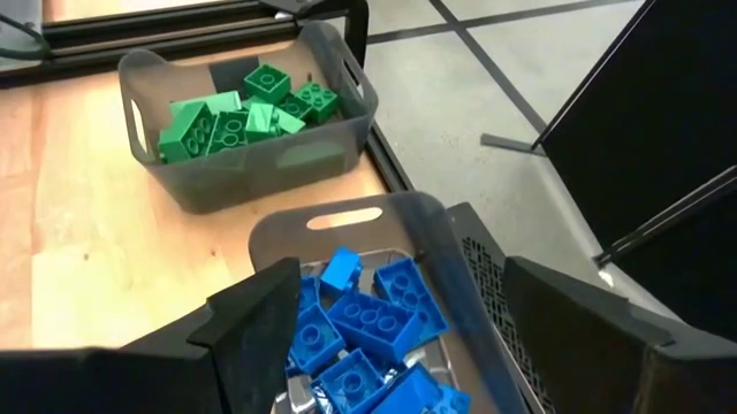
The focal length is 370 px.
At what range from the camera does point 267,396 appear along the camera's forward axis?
0.082 meters

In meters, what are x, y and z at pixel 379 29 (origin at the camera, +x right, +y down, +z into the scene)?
(0.040, -0.935, 1.936)

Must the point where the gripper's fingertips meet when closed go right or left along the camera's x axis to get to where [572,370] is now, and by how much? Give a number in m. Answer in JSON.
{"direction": "right", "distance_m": 0.031}

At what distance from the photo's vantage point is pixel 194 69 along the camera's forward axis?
14.00 inches

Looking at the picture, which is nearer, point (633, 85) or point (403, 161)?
point (633, 85)

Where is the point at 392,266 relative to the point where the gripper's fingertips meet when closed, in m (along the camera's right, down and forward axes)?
(0.006, 0.028, 0.193)

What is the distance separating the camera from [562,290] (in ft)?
0.267

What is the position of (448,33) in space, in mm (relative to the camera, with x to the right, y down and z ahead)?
(410, -935, 1988)

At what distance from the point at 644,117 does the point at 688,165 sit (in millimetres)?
193

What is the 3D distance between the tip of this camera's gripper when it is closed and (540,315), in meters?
0.037

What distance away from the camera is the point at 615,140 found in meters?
1.225

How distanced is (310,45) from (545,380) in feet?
1.270

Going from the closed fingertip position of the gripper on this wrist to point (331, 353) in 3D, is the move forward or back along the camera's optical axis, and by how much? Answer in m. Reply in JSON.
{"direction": "forward", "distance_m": 0.140}

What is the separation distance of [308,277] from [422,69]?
1696 mm

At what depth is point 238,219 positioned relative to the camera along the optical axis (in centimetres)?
34.0

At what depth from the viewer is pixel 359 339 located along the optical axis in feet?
0.837

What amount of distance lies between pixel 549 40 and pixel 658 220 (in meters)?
1.371

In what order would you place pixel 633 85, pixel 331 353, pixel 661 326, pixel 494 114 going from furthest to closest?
pixel 494 114 > pixel 633 85 > pixel 331 353 > pixel 661 326

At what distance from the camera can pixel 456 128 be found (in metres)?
1.605

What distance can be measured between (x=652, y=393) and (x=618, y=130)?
55.27 inches

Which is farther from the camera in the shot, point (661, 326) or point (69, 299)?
point (69, 299)

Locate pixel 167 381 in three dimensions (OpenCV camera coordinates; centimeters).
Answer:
(-2.7, 2.2, 4.8)

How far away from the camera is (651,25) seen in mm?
1062

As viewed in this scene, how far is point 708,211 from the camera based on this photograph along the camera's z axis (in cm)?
99.0

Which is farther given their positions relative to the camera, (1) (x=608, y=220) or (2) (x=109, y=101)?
(1) (x=608, y=220)

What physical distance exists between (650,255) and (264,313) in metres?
1.450

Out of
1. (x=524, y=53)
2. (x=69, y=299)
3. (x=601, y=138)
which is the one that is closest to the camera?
(x=69, y=299)
